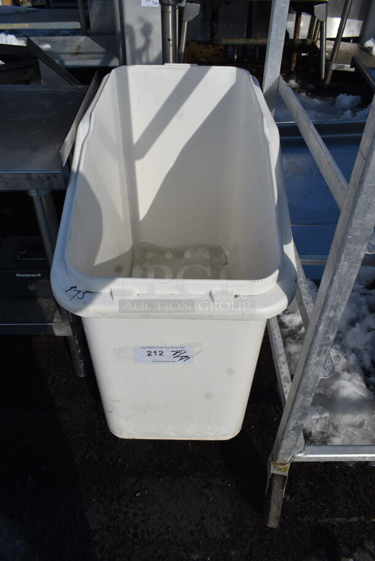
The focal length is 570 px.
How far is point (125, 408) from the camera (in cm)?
117.8
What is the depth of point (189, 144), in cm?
163.0
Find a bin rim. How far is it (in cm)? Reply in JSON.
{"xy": [115, 285], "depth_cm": 92.6}
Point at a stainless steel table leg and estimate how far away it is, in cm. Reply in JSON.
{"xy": [50, 244], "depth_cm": 123.1}
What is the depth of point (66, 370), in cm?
147.7
